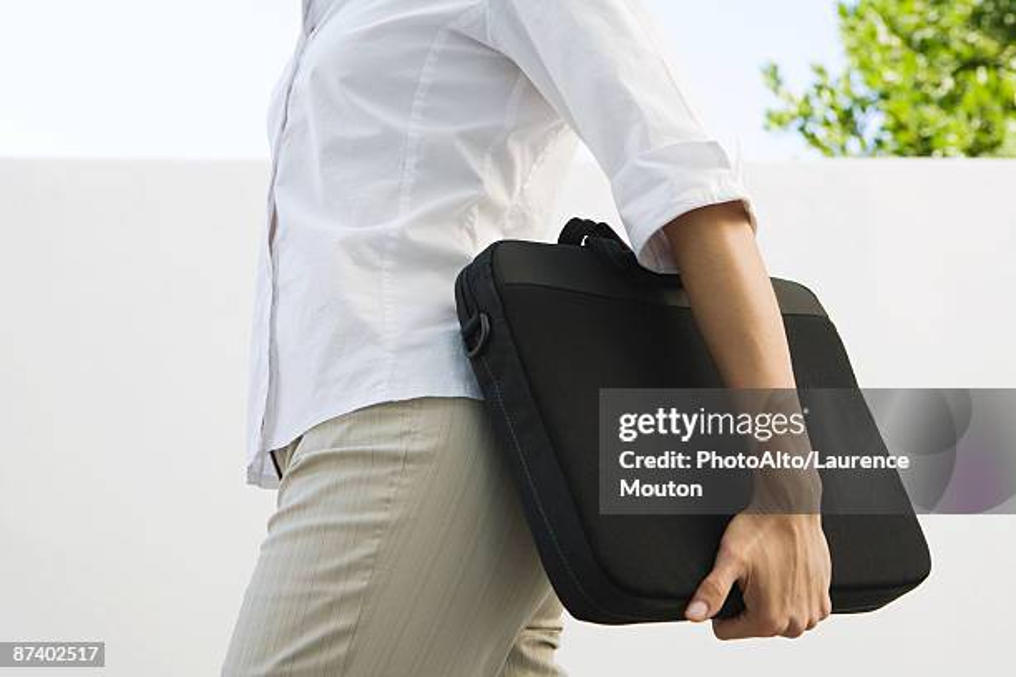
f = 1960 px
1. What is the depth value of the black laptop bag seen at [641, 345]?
Around 58 inches
